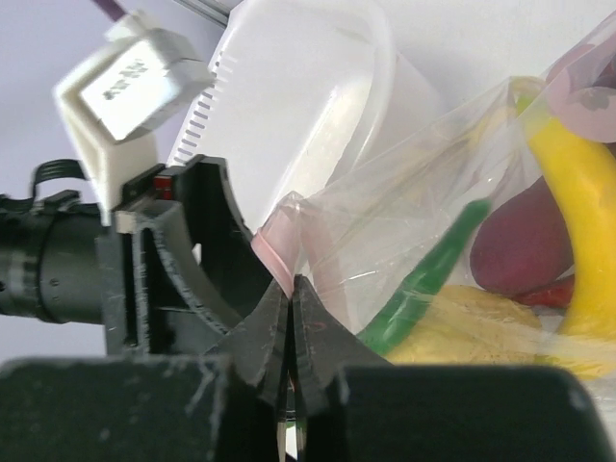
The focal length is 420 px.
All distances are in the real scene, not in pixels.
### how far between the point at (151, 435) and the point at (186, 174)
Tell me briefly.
Best guess: 0.186 meters.

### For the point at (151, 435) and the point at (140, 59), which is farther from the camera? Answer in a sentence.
I think the point at (140, 59).

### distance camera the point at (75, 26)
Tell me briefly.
Close to 0.695 meters.

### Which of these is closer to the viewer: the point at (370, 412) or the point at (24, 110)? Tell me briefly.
Going with the point at (370, 412).

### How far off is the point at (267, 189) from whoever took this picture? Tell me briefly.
0.570 meters.

